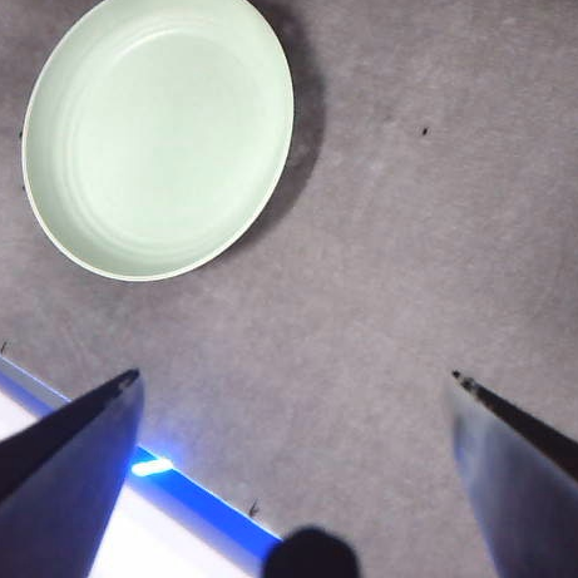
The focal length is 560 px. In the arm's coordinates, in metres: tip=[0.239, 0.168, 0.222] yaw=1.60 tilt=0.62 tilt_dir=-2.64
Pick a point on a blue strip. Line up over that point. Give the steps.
Blue strip: pixel (191, 495)
Going straight down, the gripper lands at: (416, 388)
Gap right in the picture ≈ -0.143 m
Gap up in the picture ≈ -0.068 m
Picture right, in the arm's axes = (cos(yaw), sin(yaw)) = (cos(1.60), sin(1.60)) = (-0.029, 1.000)
Picture up, in the arm's axes = (-sin(yaw), cos(yaw)) = (-1.000, -0.029)
Move = gap right × picture right + gap up × picture up = -0.143 × (-0.029, 1.000) + (-0.068) × (-1.000, -0.029) = (0.072, -0.141) m
Goal = tip + move = (0.239, 0.168) + (0.072, -0.141) = (0.311, 0.027) m
Length of the move = √(0.072² + (-0.141)²) = 0.158 m
Lined up before moving (within 0.02 m)? 0.158 ≥ 0.02, so no
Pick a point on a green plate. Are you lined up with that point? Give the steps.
Green plate: pixel (158, 127)
Going straight down, the gripper lands at: (416, 388)
Gap right in the picture ≈ -0.169 m
Gap up in the picture ≈ 0.174 m
Picture right, in the arm's axes = (cos(yaw), sin(yaw)) = (cos(1.60), sin(1.60)) = (-0.029, 1.000)
Picture up, in the arm's axes = (-sin(yaw), cos(yaw)) = (-1.000, -0.029)
Move = gap right × picture right + gap up × picture up = -0.169 × (-0.029, 1.000) + 0.174 × (-1.000, -0.029) = (-0.169, -0.174) m
Goal = tip + move = (0.239, 0.168) + (-0.169, -0.174) = (0.070, -0.006) m
Length of the move = √((-0.169)² + (-0.174)²) = 0.243 m
Lined up (within 0.02 m)? 0.243 ≥ 0.02, so no
